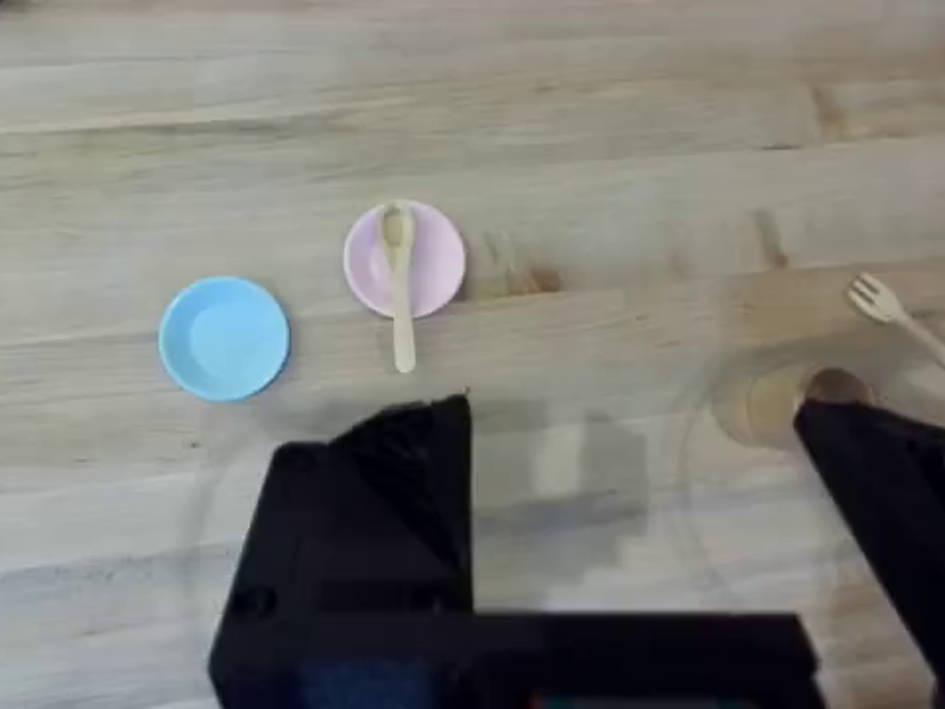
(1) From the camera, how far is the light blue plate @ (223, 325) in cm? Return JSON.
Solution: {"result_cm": 45.5}
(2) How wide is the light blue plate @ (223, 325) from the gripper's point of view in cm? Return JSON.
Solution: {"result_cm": 7.7}
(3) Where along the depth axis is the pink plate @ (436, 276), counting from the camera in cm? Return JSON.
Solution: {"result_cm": 47.2}
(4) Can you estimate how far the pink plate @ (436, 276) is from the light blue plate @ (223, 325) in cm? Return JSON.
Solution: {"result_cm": 13.9}
